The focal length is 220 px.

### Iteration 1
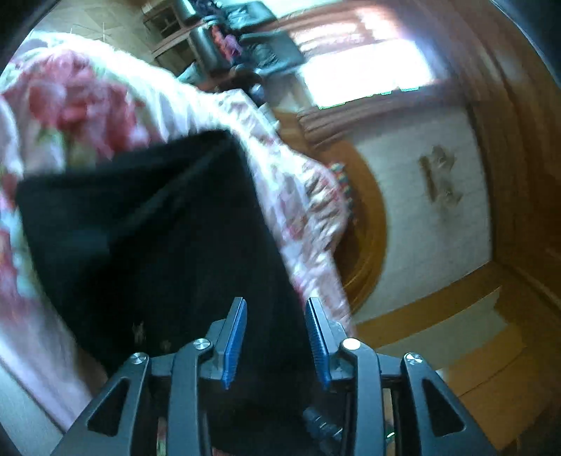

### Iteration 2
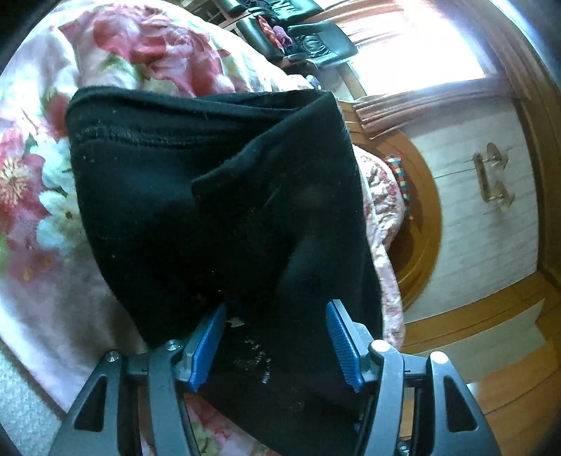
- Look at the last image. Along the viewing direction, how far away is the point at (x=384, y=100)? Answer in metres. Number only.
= 1.29
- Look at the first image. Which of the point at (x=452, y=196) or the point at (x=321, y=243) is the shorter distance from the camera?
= point at (x=321, y=243)

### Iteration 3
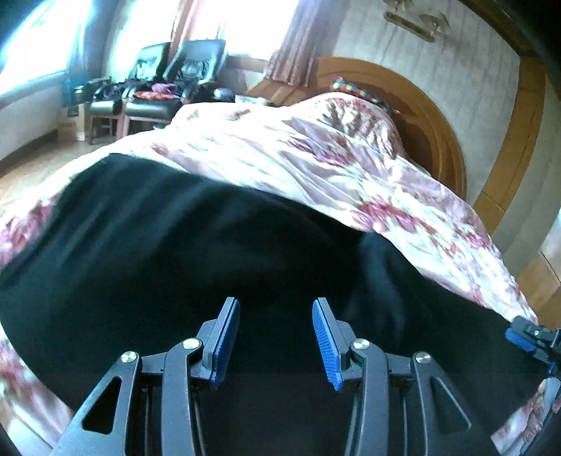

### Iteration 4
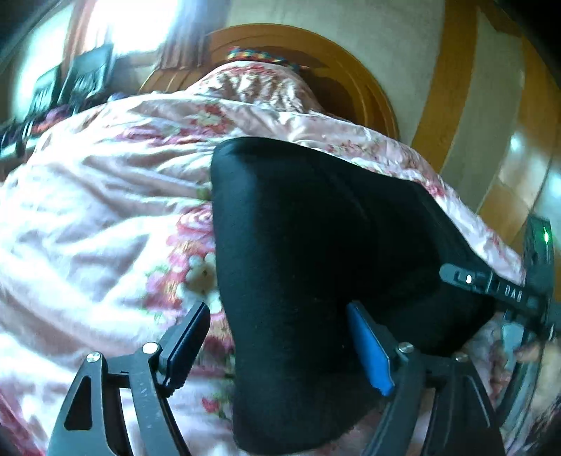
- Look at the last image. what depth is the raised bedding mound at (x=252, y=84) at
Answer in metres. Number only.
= 0.91
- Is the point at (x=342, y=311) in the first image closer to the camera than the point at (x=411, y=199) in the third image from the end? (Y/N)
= Y.
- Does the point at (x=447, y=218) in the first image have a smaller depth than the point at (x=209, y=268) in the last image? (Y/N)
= N.
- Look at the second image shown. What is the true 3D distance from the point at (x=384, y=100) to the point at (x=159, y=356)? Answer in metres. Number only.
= 1.96
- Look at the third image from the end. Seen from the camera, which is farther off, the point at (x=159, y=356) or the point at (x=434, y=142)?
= point at (x=434, y=142)
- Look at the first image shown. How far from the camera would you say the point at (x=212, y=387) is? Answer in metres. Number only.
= 0.06
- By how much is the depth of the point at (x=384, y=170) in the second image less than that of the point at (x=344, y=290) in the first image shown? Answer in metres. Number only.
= 0.86
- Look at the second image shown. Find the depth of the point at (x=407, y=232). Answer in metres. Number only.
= 1.70
